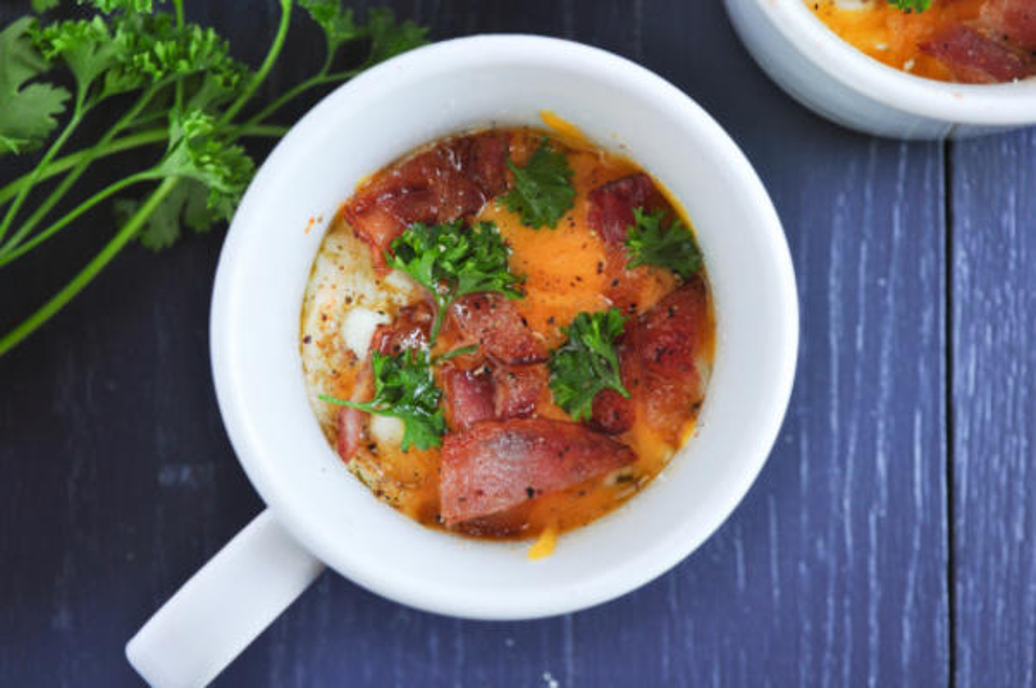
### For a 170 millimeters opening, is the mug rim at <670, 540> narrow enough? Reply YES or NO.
YES

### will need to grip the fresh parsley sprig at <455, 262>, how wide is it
about 25 millimeters

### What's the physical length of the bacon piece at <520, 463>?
about 34 millimeters

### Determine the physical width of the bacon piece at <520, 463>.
about 15 millimeters

